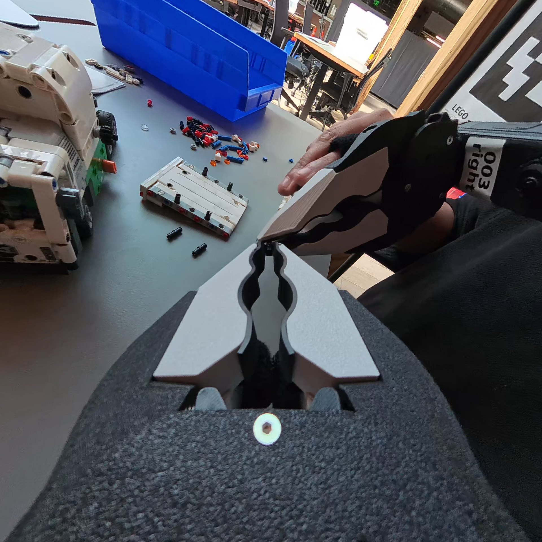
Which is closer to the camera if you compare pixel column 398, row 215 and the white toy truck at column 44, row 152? Comparing how far pixel column 398, row 215 and the white toy truck at column 44, row 152 are from the camera, the nearer is the white toy truck at column 44, row 152.
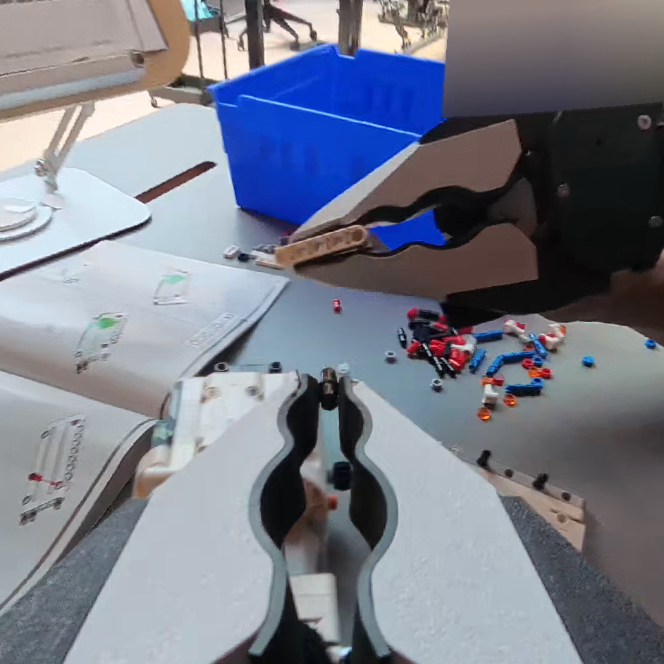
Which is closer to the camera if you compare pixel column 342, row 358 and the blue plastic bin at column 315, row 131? Comparing how far pixel column 342, row 358 and the blue plastic bin at column 315, row 131 are from the camera, the nearer is pixel column 342, row 358.
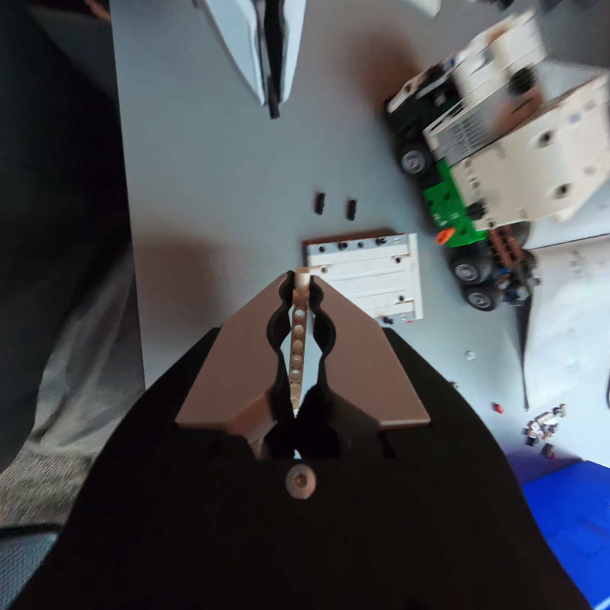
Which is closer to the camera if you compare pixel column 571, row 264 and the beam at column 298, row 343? Comparing how far pixel column 571, row 264 and the beam at column 298, row 343 are from the camera, the nearer is the beam at column 298, row 343.
